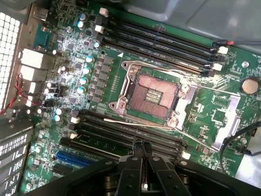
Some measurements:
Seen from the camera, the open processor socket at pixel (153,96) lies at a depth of 0.21 m.
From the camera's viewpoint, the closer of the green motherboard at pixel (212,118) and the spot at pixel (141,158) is the spot at pixel (141,158).
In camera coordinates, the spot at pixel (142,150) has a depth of 0.13 m.
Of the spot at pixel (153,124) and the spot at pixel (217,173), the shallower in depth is the spot at pixel (217,173).
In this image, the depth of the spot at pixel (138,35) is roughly 0.20 m.
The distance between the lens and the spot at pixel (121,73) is 0.21 m.
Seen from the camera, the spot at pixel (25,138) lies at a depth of 0.21 m.
